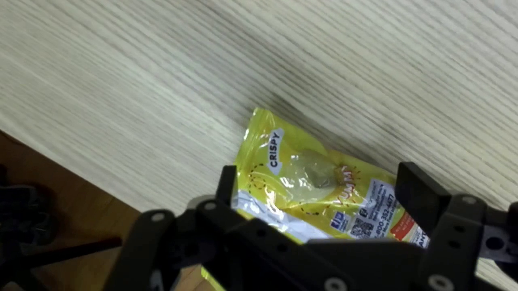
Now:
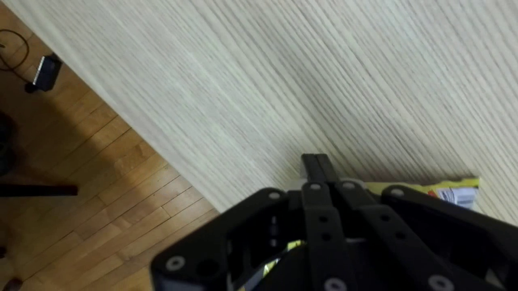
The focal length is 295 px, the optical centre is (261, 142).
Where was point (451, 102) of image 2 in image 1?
[417, 58]
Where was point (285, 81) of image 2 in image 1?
[219, 88]
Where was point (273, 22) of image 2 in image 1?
[184, 28]
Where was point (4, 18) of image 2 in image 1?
hidden
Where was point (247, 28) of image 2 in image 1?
[160, 44]
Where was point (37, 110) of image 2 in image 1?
[68, 175]
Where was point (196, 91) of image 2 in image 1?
[133, 125]
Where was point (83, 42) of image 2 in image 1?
[11, 106]
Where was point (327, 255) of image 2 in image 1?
on the gripper
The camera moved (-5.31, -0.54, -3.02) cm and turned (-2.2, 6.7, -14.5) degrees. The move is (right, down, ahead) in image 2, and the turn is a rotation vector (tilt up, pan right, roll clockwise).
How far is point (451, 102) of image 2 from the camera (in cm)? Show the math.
Same point in image 1: (417, 58)
Lens distortion: small
With the camera's turn undone = (417, 58) rotated by (2.2, -6.7, 14.5) degrees = (393, 87)
Disparity in x = 393 - 451 = -58 px
Pixels from centre = 393 - 261 = 132 px
Depth = (focal length * move right - pixels from centre * move ahead) / disparity = (295 * (-5.31) - 132 * (-3.02)) / (-58) = (-1566.45 - (-398.64)) / (-58) = -1167.81 / (-58) = 20.1 cm
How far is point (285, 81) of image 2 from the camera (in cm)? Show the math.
Same point in image 1: (219, 88)
Lens distortion: small
With the camera's turn undone = (219, 88) rotated by (2.2, -6.7, 14.5) degrees = (200, 62)
Disparity in x = 200 - 285 = -85 px
Pixels from centre = 200 - 261 = -61 px
Depth = (focal length * move right - pixels from centre * move ahead) / disparity = (295 * (-5.31) - (-61) * (-3.02)) / (-85) = (-1566.45 - 184.22) / (-85) = -1750.67 / (-85) = 20.6 cm
